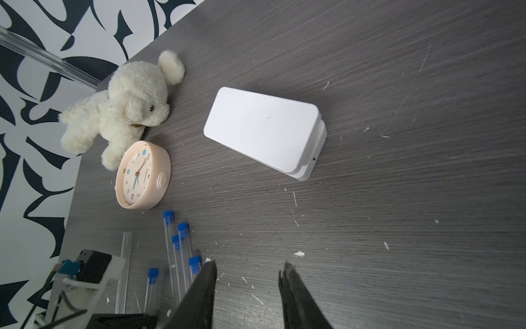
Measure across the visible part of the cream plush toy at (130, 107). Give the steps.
Actual size ≈ 27.1 cm
Endpoints: (73, 153), (183, 66)
Apparent size = √((183 − 73)² + (153 − 66)²) = 140 px
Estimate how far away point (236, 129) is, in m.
0.216
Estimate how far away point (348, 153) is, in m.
0.200
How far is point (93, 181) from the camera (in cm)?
52.5
